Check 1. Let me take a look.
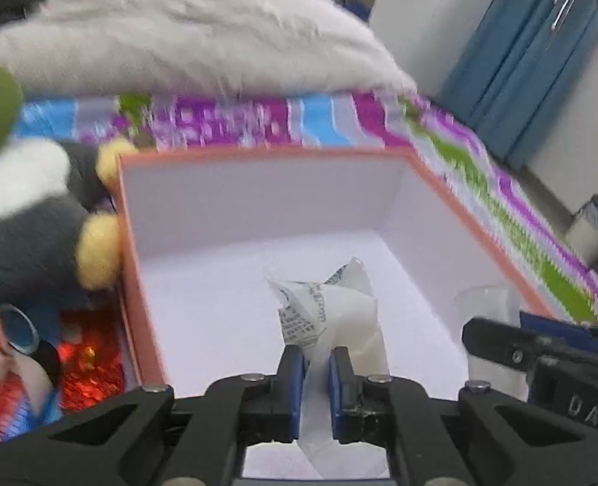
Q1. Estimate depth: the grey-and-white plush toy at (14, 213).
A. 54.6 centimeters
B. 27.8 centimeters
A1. B

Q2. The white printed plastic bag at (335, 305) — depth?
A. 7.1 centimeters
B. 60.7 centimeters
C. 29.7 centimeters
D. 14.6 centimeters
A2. D

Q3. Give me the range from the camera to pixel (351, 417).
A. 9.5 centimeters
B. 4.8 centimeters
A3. A

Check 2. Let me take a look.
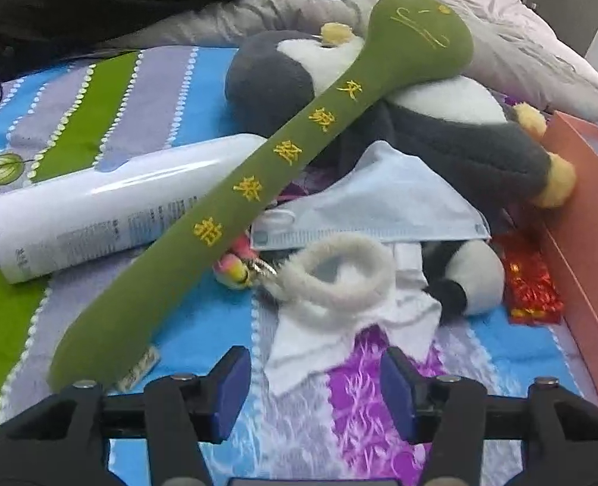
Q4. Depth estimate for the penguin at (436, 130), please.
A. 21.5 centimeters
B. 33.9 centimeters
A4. B

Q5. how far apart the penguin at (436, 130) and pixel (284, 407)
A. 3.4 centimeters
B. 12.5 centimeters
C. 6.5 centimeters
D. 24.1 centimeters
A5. D

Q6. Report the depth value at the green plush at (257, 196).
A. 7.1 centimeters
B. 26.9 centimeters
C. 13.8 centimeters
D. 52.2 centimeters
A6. B

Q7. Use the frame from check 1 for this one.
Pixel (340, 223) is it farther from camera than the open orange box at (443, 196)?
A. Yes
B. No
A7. A

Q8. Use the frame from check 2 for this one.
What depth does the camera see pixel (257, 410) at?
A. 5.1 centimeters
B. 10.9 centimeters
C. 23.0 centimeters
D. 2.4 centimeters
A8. C

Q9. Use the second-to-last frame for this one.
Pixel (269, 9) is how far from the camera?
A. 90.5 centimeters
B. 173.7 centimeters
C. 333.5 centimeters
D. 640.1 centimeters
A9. A

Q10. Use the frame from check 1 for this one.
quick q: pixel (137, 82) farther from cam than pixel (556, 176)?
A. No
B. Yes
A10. A

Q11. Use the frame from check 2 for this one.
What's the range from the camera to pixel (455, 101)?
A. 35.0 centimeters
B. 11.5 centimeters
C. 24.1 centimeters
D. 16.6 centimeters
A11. A

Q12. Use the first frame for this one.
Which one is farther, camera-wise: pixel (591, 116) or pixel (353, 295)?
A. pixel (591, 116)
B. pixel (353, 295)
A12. A

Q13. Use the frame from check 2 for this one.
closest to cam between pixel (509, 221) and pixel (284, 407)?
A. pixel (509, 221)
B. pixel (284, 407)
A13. B

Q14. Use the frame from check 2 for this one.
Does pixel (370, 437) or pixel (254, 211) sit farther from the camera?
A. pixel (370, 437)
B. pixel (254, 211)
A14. B

